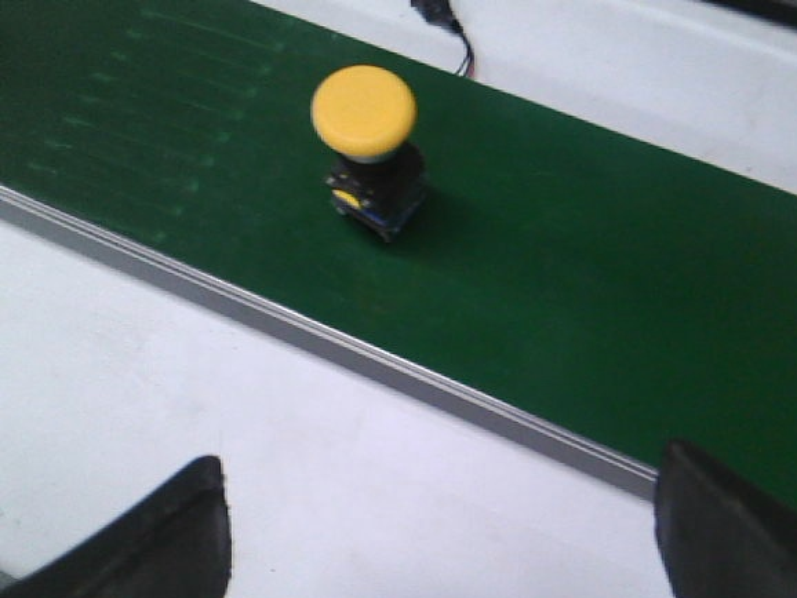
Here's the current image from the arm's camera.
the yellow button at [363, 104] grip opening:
36 mm
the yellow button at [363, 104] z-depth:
240 mm
